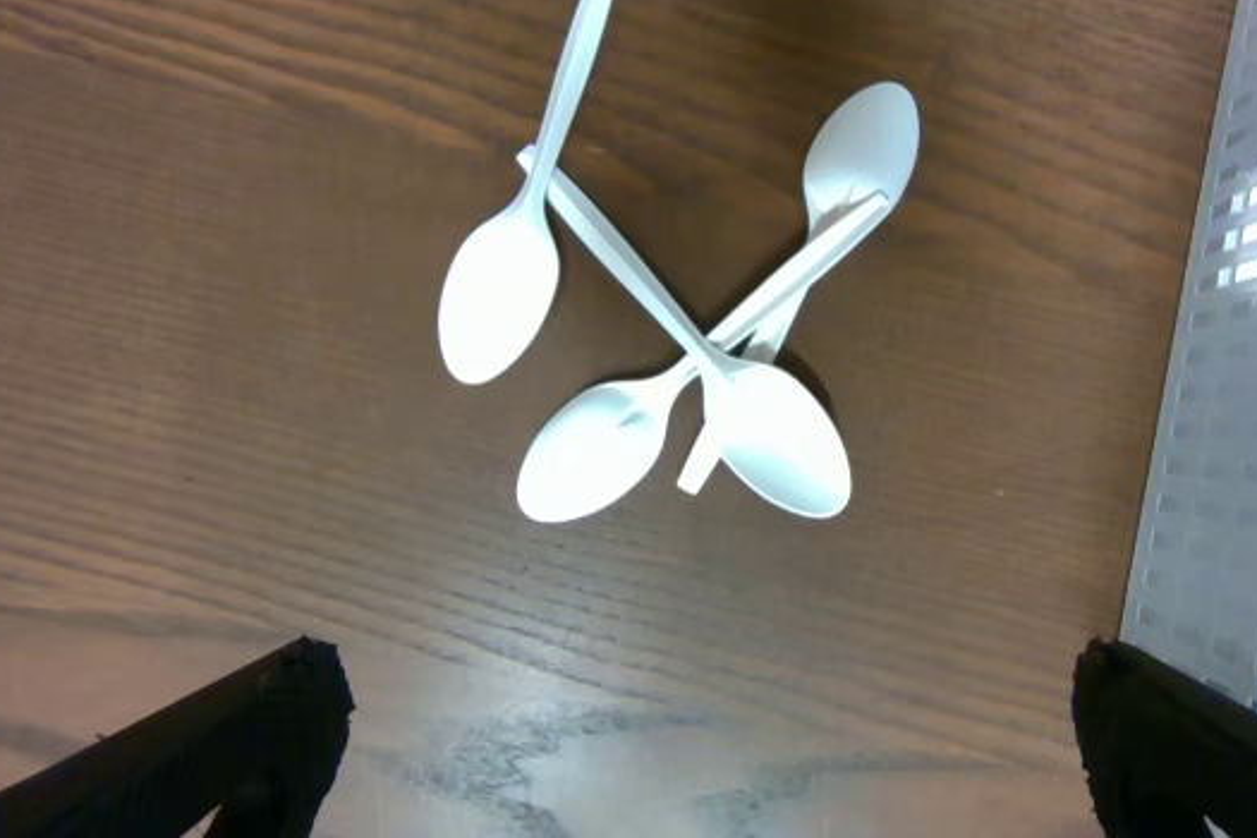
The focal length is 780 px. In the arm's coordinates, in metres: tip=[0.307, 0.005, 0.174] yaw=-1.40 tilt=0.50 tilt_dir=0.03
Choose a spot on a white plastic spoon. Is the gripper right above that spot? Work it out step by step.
White plastic spoon: pixel (592, 456)
Spot straight below the gripper: (657, 522)
Error right in the picture ~ -0.023 m
Error up in the picture ~ 0.024 m
Picture right, in the arm's axes = (cos(yaw), sin(yaw)) = (cos(-1.40), sin(-1.40)) = (0.170, -0.985)
Picture up, in the arm's axes = (-sin(yaw), cos(yaw)) = (0.985, 0.170)
Move = error right * picture right + error up * picture up = -0.023 * (0.170, -0.985) + 0.024 * (0.985, 0.170) = (0.020, 0.027) m
New position = tip + move = (0.307, 0.005) + (0.020, 0.027) = (0.327, 0.032) m
Length of the move = sqrt(0.020**2 + 0.027**2) = 0.034 m
Lined up (within 0.02 m)? 0.034 >= 0.02, so no
